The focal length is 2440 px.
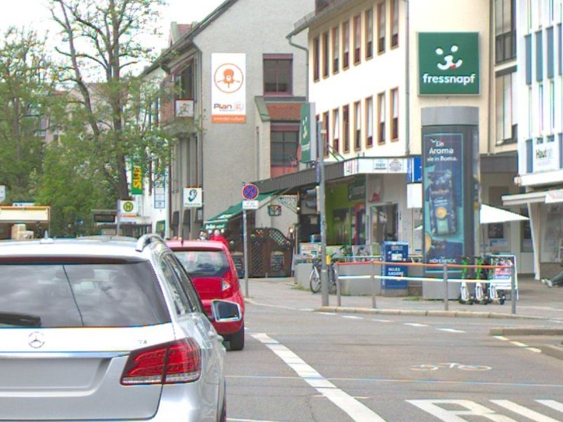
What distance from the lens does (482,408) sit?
2143 cm

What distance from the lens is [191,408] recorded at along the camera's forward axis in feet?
40.2

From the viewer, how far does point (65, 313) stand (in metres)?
12.3

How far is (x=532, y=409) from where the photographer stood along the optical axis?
70.6 feet

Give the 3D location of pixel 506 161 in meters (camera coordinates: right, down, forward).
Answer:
(6.84, -1.50, 74.79)

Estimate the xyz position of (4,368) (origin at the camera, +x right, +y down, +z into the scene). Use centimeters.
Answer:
(-139, 79, 1224)

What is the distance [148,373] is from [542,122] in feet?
208

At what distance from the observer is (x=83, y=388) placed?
40.3ft

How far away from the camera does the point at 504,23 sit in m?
78.1

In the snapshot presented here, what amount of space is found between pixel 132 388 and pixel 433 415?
857 cm

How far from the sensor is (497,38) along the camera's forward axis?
77869 millimetres

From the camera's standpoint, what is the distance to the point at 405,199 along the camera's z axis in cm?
7998

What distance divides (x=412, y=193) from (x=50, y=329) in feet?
220

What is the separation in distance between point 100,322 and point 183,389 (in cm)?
54

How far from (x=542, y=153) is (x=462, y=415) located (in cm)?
5475

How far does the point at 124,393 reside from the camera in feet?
39.9

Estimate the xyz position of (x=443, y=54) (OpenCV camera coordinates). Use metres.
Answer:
(5.11, -4.93, 77.66)
